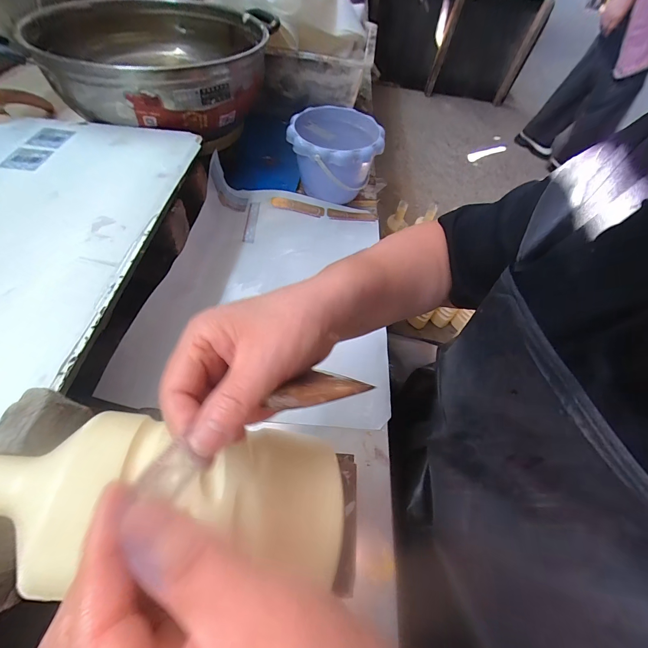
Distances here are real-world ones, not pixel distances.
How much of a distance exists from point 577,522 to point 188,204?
0.485m

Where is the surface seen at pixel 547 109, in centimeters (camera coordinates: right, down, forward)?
(138.8, -133.1, 198.8)

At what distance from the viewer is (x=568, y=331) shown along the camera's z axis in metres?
0.200

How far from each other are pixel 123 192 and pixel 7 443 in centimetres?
27.4

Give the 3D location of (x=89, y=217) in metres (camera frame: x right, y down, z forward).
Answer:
(-0.243, -0.110, 0.332)

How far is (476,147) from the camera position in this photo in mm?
2335

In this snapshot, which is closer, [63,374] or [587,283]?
[587,283]

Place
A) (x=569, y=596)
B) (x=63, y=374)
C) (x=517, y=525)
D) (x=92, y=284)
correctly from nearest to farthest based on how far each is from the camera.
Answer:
(x=569, y=596) < (x=517, y=525) < (x=63, y=374) < (x=92, y=284)

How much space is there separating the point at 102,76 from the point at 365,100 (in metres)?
0.705

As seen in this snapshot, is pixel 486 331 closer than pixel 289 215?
Yes

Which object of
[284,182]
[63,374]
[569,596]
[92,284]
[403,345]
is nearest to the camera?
[569,596]

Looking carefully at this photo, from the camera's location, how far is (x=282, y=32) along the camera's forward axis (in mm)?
564

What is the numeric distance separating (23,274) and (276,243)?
1.042 feet

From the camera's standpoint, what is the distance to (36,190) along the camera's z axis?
1.155 feet

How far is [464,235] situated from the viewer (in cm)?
30.0

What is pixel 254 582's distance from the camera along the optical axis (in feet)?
0.372

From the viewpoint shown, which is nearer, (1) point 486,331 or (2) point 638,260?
(2) point 638,260

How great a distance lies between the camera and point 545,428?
19.2 cm

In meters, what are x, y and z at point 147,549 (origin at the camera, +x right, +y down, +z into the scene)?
(-0.060, 0.077, 0.109)

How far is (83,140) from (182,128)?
0.123 meters

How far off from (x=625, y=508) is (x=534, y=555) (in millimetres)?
62

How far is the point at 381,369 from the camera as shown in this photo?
0.395 m

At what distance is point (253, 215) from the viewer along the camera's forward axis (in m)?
0.535
